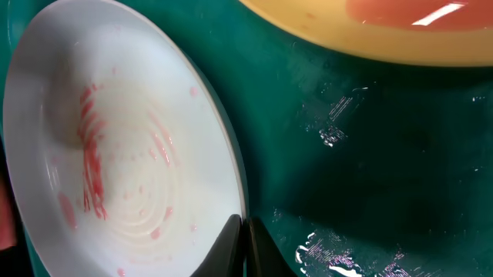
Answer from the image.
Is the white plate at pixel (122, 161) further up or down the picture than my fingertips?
Up
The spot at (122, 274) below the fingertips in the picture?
Yes
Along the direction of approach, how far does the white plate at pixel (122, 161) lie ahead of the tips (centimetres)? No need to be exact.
6 centimetres
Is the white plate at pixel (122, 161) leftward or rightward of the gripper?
Left
